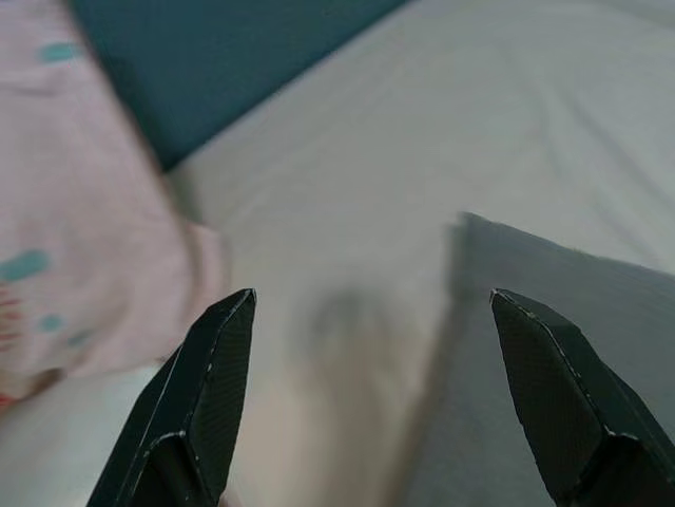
Does the camera see pixel <361, 105> from a shorter distance than pixel <650, 430>? Return a boolean. -> false
Find the distance between pixel <623, 326> and the camera. (Unit: m) No need to be exact. -> 0.29
Estimate depth: pixel <87, 256>. (Unit: m) No need to be exact. -> 0.41
Depth-wise, pixel <483, 241> or pixel <379, 93>: which comes first? -> pixel <483, 241>
What's the camera's distance to pixel <303, 442>, in m? No need to be exact. -> 0.36
